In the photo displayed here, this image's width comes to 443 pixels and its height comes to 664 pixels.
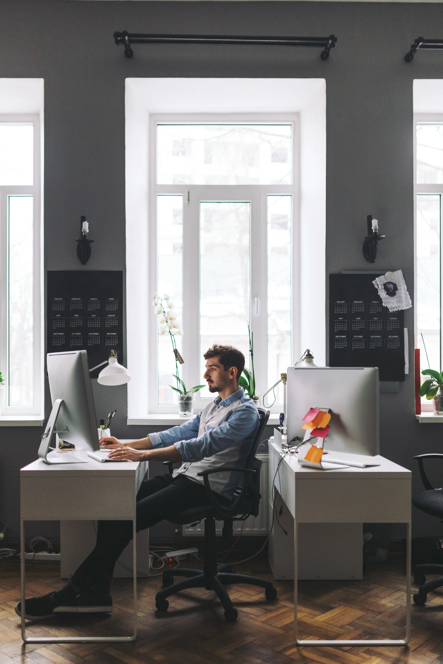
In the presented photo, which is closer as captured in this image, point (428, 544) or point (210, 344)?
point (428, 544)

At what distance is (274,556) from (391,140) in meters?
2.57

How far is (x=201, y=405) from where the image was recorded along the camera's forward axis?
141 inches

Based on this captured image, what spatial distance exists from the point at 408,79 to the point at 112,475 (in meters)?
2.91

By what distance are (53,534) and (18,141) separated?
8.79ft

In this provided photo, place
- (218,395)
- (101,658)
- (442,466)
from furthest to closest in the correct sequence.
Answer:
(442,466) → (218,395) → (101,658)

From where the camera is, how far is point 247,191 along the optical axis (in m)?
3.66

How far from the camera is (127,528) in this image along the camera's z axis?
2.36 meters

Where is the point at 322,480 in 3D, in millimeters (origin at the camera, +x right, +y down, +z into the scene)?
(428, 626, 2182)

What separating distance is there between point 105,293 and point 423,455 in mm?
2068

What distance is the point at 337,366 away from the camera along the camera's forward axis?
10.5 feet

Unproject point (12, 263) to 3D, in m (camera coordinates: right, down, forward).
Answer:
(-1.47, -0.48, 3.64)

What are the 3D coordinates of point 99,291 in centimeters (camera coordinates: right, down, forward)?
(-76, -25, 320)

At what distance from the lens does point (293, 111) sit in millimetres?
3629

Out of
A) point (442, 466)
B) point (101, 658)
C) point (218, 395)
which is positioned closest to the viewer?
point (101, 658)

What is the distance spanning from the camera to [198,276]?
3645 mm

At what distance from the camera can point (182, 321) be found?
363 centimetres

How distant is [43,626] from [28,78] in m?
3.05

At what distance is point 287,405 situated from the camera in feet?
8.04

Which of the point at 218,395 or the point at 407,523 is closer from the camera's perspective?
the point at 407,523

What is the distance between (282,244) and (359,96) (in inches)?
41.5

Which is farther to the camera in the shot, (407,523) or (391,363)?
(391,363)

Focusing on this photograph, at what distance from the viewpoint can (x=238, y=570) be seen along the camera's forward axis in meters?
2.96
